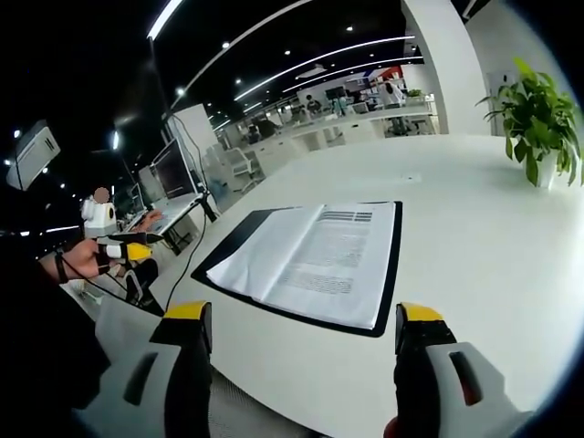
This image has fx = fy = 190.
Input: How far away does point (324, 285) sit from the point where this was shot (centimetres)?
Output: Roughly 28.4 cm.
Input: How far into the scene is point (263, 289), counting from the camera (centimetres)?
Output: Around 32.2 cm.
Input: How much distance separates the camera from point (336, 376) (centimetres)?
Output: It's roughly 16.8 cm from the lens.
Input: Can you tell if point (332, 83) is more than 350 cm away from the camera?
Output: Yes
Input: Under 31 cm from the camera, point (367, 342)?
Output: Yes
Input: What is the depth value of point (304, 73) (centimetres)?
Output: The depth is 452.0 cm.
